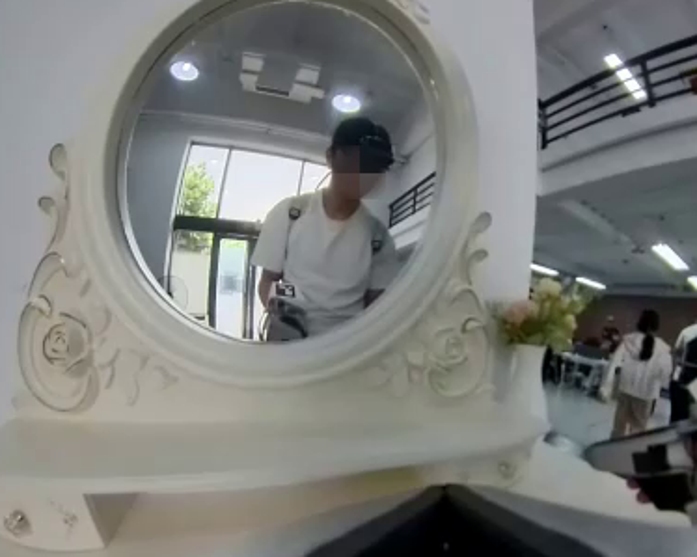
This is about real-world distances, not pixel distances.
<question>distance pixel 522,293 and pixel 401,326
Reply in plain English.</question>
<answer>That's roughly 29.2 centimeters.</answer>
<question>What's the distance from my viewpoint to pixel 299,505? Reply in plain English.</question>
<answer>Estimated at 27.7 centimeters.</answer>
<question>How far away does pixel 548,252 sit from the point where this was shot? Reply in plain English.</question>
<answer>The depth is 389.9 centimeters.</answer>
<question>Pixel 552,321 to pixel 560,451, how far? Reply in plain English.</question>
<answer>My estimate is 25.3 centimeters.</answer>
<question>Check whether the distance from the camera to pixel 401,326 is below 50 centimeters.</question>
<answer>yes</answer>
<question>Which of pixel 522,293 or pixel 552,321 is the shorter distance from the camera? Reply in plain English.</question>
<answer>Pixel 552,321 is closer to the camera.</answer>
